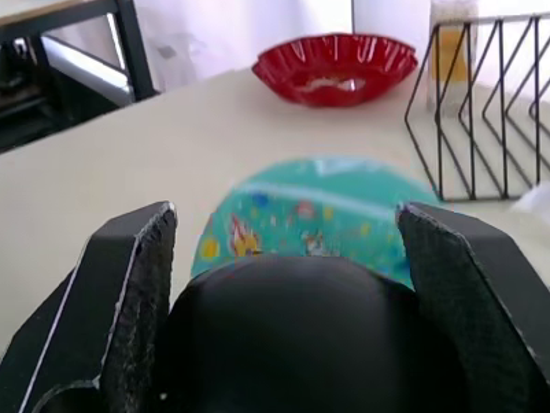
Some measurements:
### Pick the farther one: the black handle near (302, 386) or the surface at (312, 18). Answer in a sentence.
The surface at (312, 18) is the more distant one.

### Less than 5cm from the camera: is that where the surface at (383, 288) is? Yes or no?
no

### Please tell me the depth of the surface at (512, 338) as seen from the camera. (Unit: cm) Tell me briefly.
About 6.4cm.

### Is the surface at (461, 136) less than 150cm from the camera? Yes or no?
yes

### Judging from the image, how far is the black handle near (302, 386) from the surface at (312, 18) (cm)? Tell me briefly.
roughly 115.8cm

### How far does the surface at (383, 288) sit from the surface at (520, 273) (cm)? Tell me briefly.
Somewhere around 2.0cm.

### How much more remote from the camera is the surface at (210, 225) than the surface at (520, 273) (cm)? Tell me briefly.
Around 26.0cm deeper.

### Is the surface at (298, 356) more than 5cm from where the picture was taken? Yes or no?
yes

